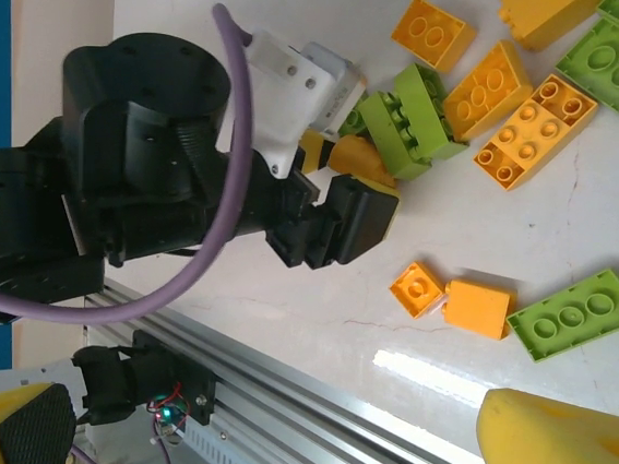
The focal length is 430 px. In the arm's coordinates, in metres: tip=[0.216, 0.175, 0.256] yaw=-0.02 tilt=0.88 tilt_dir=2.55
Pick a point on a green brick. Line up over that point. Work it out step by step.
Green brick: at (581, 313)
Where the gripper would land: (549, 296)
Gap right in the image ≈ 0.016 m
Gap up in the image ≈ -0.009 m
Image right, in the arm's axes = (cos(yaw), sin(yaw)) = (cos(-0.02), sin(-0.02)) = (1.000, -0.020)
Image up, in the arm's axes = (-sin(yaw), cos(yaw)) = (0.020, 1.000)
Move = gap right · image right + gap up · image up = 0.016 · (1.000, -0.020) + (-0.009) · (0.020, 1.000) = (0.016, -0.009) m
New position = tip + move = (0.216, 0.175) + (0.016, -0.009) = (0.232, 0.166) m
Distance to move = √(0.016² + (-0.009)²) = 0.018 m
Lined up to begin with (within 0.02 m)? 0.018 < 0.02, so yes
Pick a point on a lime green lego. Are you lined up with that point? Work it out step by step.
Lime green lego: at (382, 111)
Where the gripper would land: (549, 296)
Gap right in the image ≈ -0.103 m
Gap up in the image ≈ 0.126 m
Image right, in the arm's axes = (cos(yaw), sin(yaw)) = (cos(-0.02), sin(-0.02)) = (1.000, -0.020)
Image up, in the arm's axes = (-sin(yaw), cos(yaw)) = (0.020, 1.000)
Move = gap right · image right + gap up · image up = -0.103 · (1.000, -0.020) + 0.126 · (0.020, 1.000) = (-0.100, 0.128) m
New position = tip + move = (0.216, 0.175) + (-0.100, 0.128) = (0.116, 0.303) m
Distance to move = √((-0.100)² + 0.128²) = 0.162 m
Lined up (within 0.02 m)? 0.162 ≥ 0.02, so no
